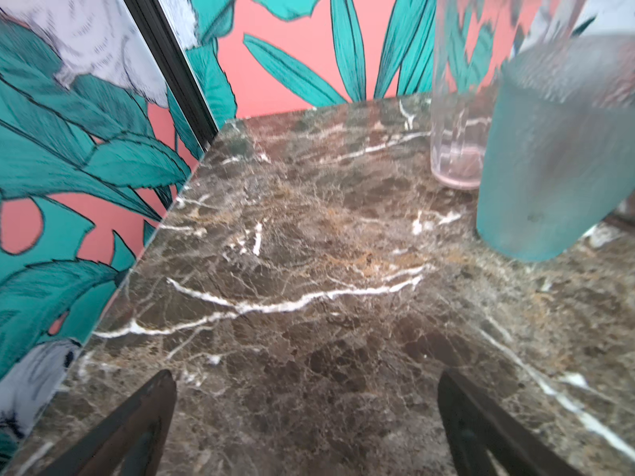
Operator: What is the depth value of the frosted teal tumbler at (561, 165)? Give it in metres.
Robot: roughly 0.138 m
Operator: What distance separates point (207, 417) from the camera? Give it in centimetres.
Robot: roughly 17.2 cm
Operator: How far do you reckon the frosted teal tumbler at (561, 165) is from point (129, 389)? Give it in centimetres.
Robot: roughly 29.9 cm
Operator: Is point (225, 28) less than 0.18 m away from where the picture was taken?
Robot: no
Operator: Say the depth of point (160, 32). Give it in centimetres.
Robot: roughly 35.3 cm
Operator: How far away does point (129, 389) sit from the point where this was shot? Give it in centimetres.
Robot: roughly 19.2 cm
